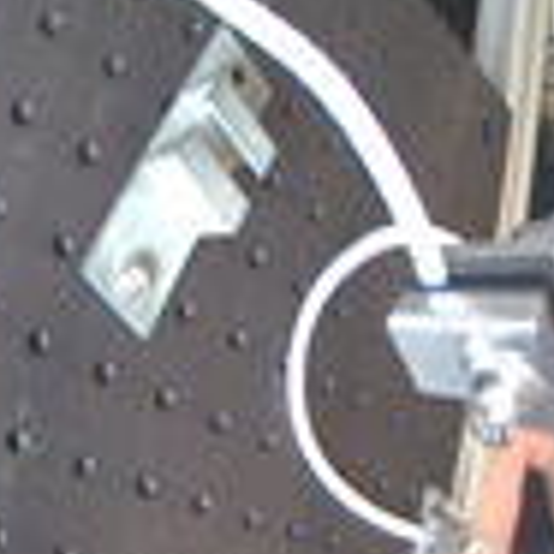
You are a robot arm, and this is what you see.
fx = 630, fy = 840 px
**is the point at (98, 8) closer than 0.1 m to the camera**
no

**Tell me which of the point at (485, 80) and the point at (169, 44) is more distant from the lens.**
I think the point at (485, 80).

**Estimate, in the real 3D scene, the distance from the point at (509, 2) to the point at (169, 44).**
Estimated: 0.305 m.

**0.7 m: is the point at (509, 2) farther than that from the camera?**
no

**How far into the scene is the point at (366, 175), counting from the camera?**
The point at (366, 175) sits about 0.282 m away.

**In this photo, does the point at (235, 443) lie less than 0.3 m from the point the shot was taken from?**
yes

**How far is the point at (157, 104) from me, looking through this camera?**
The depth is 0.216 m.

